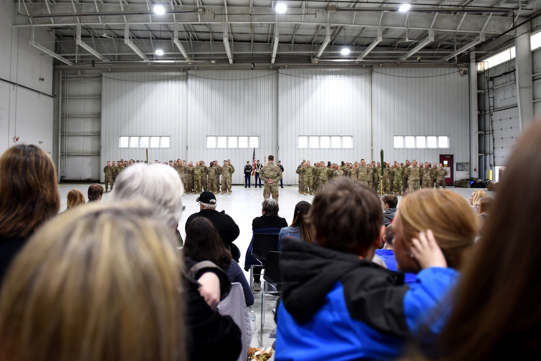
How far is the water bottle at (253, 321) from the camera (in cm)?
328.0
